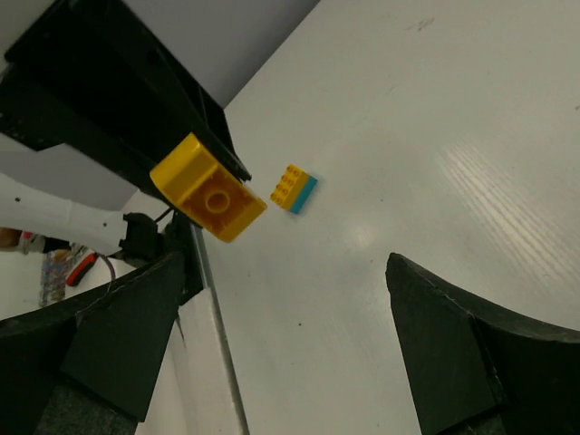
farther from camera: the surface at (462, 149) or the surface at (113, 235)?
The surface at (113, 235) is more distant.
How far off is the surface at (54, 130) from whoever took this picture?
Maybe 7.4 inches.
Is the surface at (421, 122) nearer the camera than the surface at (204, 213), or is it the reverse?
Going with the surface at (204, 213).
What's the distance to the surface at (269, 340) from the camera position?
I'd estimate 20.4 inches.
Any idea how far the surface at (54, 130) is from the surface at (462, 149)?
Straight line: 15.7 inches.
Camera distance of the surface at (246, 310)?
Looks like 22.2 inches.
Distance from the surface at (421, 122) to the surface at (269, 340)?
About 14.5 inches, straight-line.
